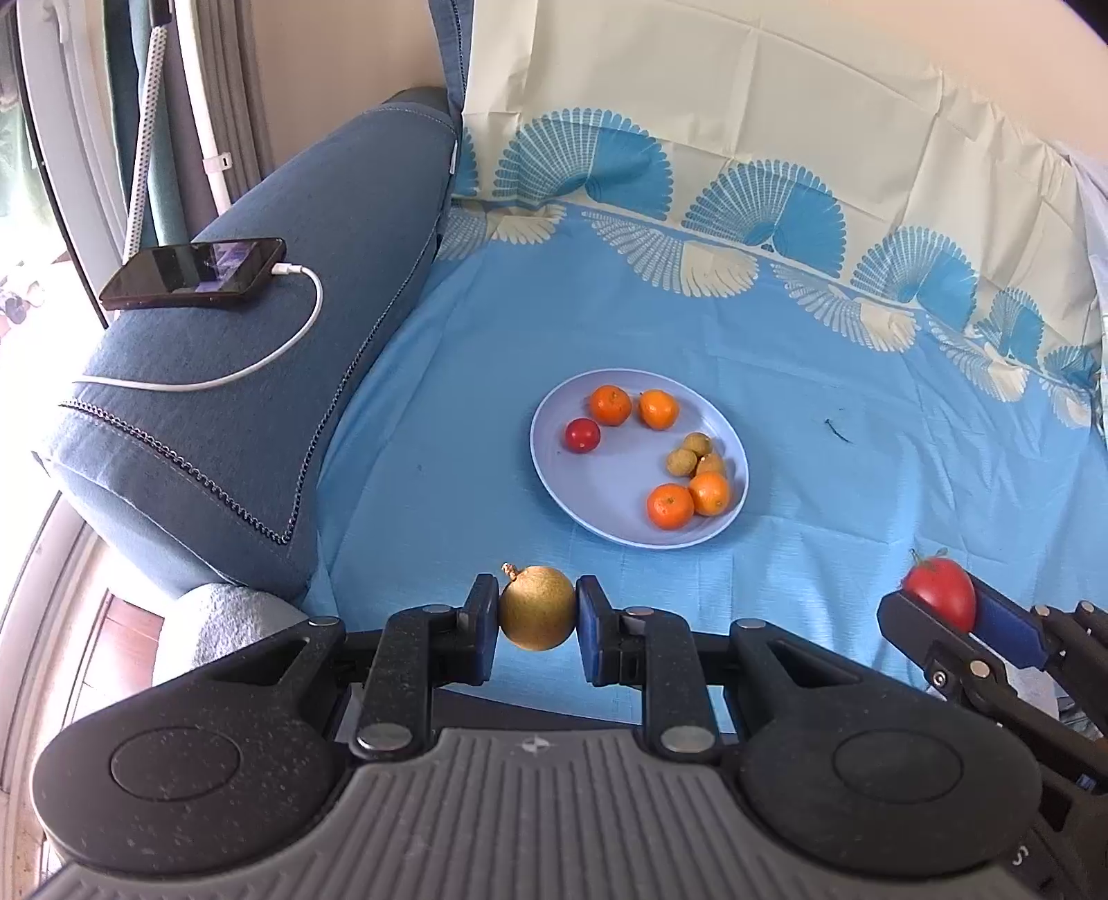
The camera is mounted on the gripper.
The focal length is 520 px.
1. How wide is the pale blue plate near [602, 489] from the gripper's point of view?
192 mm.
2. Nearer to camera: the small tan round fruit near [540, 598], or the phone near [221, 273]?
The small tan round fruit.
3. What's the camera's distance to the small red tomato near [940, 582]?
125 mm.
